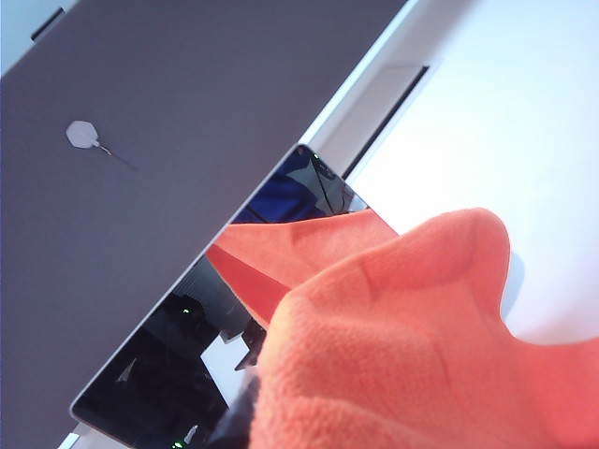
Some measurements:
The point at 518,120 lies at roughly 18 inches from the camera.
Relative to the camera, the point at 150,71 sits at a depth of 20 inches.
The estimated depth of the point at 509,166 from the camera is 17 inches.
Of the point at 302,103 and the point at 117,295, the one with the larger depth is the point at 302,103.
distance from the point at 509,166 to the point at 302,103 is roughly 13 inches
